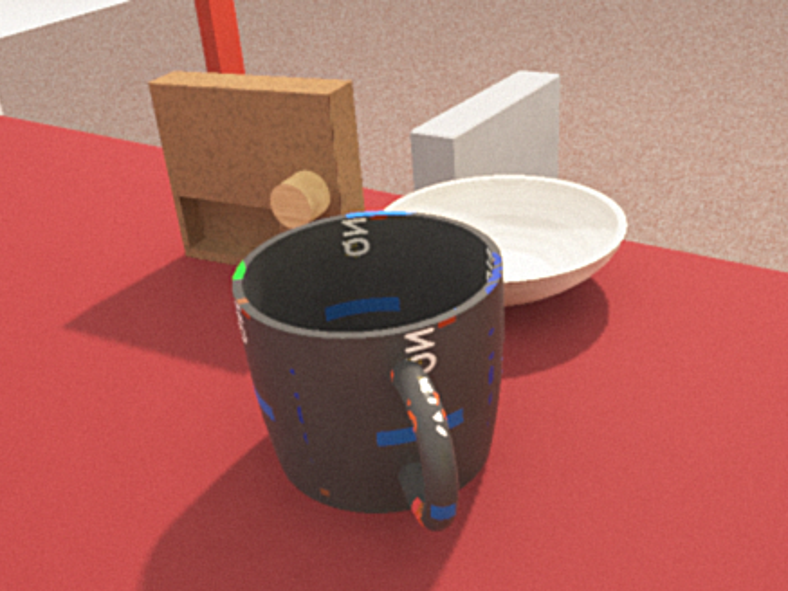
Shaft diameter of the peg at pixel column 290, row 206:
2.3 cm
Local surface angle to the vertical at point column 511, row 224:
53°
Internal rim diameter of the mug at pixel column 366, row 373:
8.7 cm
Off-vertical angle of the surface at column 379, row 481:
7°
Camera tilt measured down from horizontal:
29°
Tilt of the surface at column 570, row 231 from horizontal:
40°
